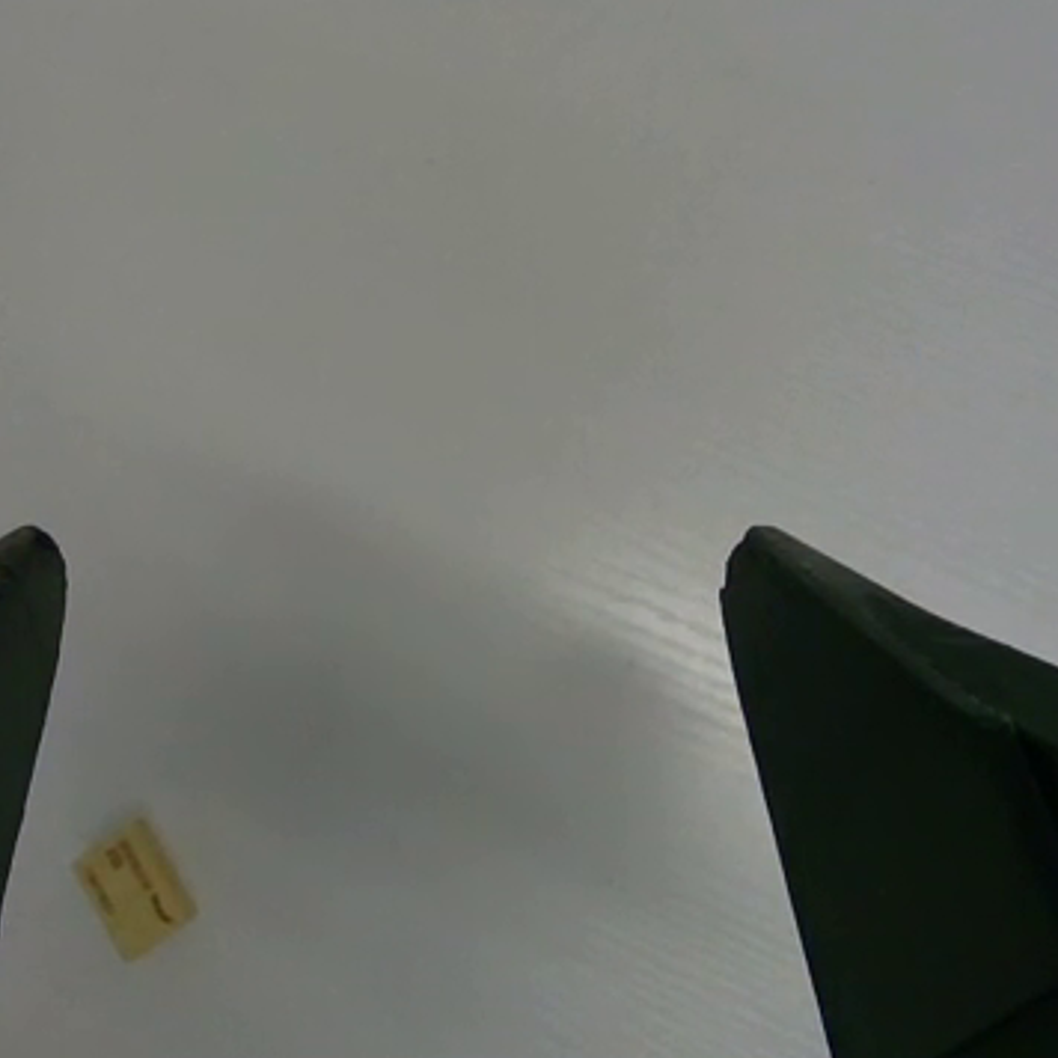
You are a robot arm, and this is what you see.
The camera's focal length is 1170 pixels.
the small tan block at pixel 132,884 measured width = 24 millimeters
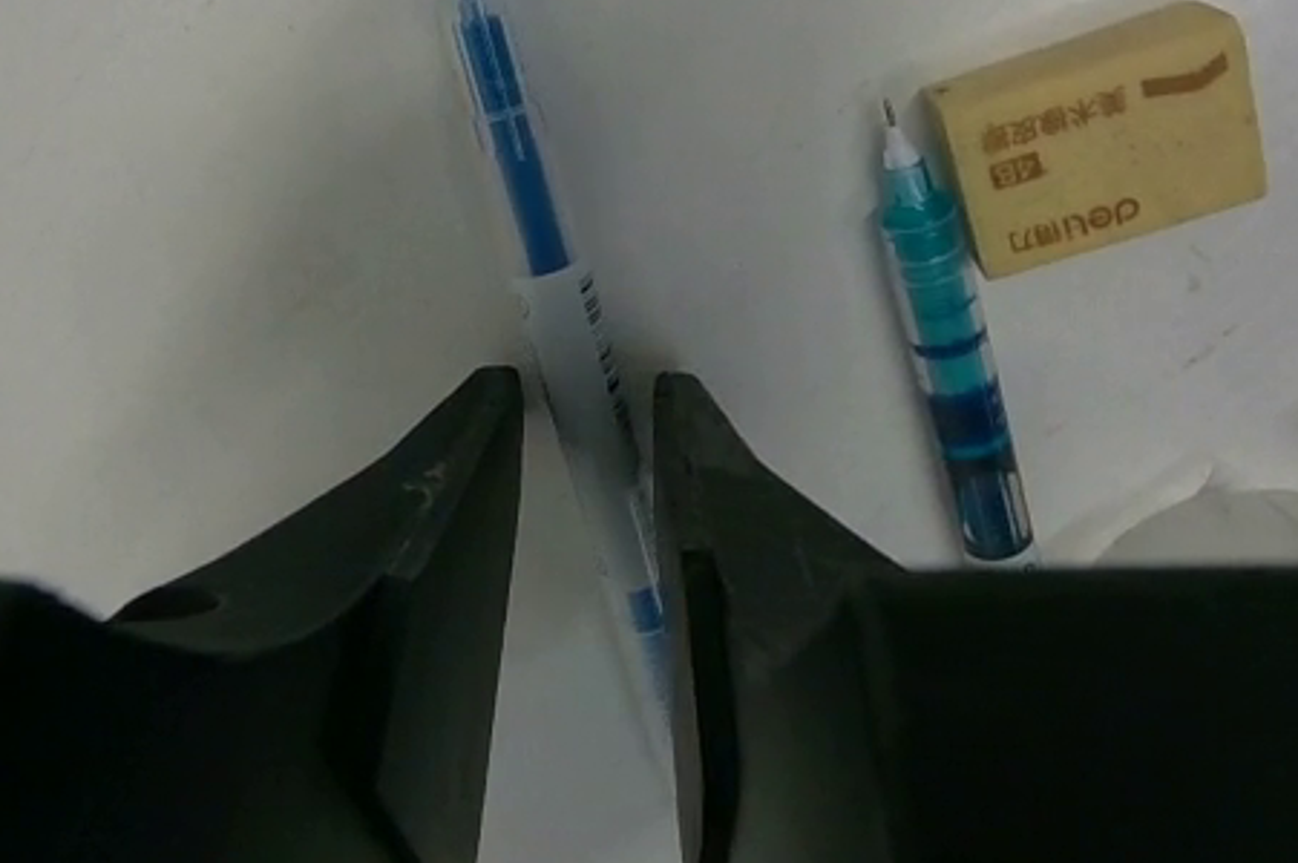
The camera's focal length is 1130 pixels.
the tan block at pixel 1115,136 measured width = 23 millimeters
